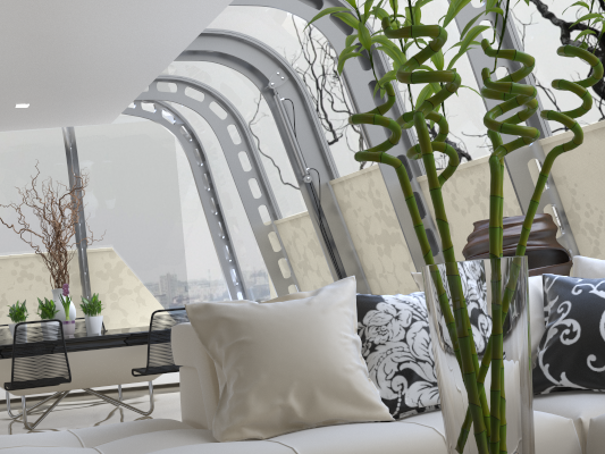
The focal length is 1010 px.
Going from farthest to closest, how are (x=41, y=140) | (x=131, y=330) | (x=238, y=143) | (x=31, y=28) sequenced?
1. (x=41, y=140)
2. (x=238, y=143)
3. (x=131, y=330)
4. (x=31, y=28)

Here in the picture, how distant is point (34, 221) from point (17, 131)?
3.62 ft

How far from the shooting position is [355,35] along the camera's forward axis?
7.00ft

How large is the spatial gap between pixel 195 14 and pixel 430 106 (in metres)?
5.27

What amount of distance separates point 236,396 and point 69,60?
525 centimetres

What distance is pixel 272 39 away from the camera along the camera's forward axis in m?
8.66

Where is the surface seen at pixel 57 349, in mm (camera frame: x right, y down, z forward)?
(-1874, 931, 7588)

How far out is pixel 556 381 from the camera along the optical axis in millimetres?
3447

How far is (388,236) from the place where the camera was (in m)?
8.38

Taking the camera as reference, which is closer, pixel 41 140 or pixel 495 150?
pixel 495 150

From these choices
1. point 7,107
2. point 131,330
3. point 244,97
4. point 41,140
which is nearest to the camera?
point 131,330

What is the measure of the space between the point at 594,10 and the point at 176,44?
3.31 meters

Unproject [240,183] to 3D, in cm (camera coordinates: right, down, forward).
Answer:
(-65, -45, 1043)

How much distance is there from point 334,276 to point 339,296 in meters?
5.62

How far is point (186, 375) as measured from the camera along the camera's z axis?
3.88m

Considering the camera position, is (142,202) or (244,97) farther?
(142,202)

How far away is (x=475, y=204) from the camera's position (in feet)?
23.3

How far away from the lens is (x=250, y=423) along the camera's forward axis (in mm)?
3140

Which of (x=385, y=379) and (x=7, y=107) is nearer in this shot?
(x=385, y=379)

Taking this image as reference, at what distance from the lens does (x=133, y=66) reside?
822 cm

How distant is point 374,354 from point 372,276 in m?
5.53

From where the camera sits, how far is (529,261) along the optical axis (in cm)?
563

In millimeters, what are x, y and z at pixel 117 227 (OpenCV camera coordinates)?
(-2208, 8, 11954)
